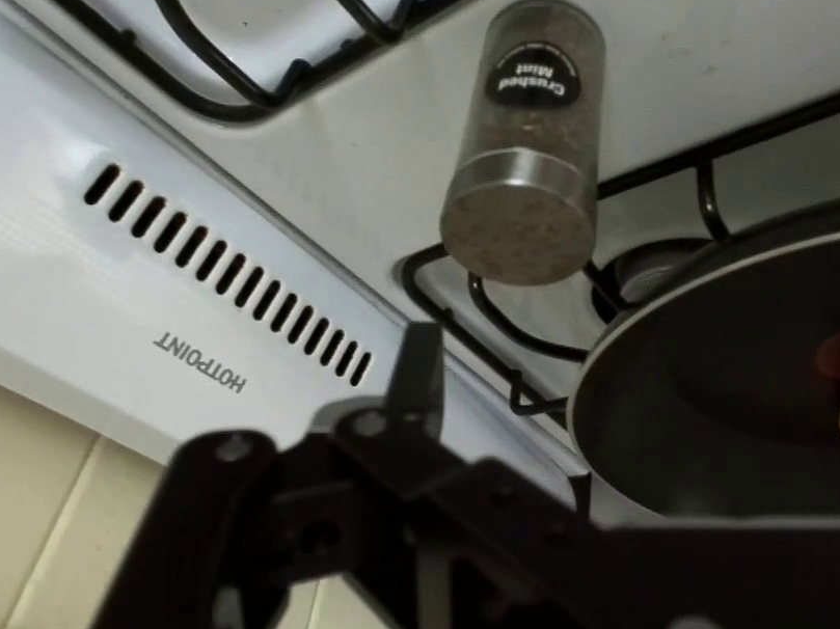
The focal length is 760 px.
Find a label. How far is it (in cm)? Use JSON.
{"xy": [533, 81], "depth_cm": 22.5}
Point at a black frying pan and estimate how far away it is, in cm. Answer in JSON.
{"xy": [704, 406], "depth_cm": 39.2}
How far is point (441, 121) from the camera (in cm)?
30.6
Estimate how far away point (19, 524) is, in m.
0.351
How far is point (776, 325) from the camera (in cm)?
33.6
